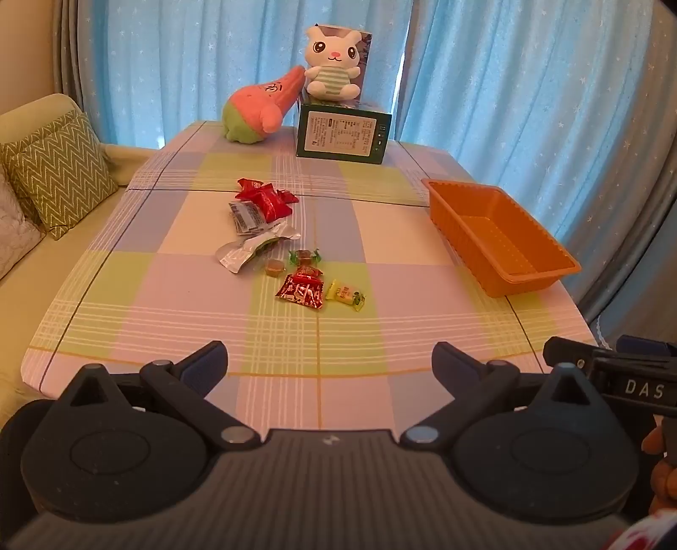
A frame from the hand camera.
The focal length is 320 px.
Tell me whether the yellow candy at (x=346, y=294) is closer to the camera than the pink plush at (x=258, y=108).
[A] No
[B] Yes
B
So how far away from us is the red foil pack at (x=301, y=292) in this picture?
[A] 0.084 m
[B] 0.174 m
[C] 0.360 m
C
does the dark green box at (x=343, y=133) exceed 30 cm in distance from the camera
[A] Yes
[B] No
A
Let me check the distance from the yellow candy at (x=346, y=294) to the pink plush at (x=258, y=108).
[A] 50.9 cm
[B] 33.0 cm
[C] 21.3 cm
A
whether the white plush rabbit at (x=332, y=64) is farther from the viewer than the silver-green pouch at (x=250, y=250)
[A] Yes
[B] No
A
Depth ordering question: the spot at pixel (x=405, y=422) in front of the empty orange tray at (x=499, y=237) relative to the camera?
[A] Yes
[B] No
A
